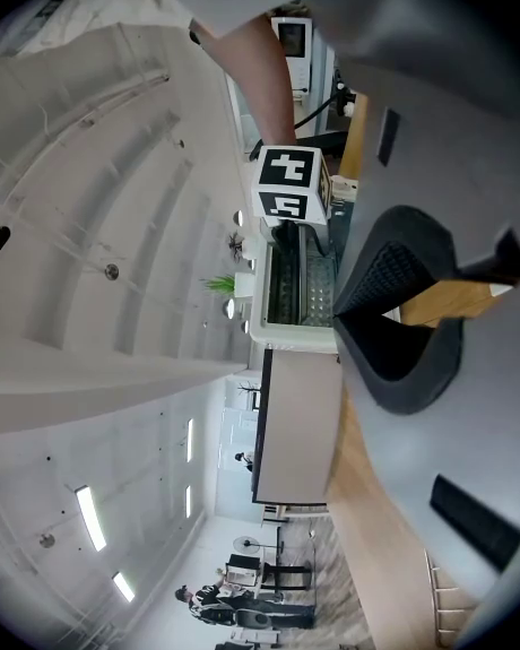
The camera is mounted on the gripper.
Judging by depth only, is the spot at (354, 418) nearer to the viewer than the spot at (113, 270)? Yes.
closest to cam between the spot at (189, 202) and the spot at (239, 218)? spot at (189, 202)
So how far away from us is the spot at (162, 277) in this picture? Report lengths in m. 3.5
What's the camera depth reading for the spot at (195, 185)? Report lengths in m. 4.1
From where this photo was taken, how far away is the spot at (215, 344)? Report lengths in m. 5.8
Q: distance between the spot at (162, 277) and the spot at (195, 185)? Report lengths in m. 3.3
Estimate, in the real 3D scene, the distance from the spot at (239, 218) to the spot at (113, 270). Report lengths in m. 4.2
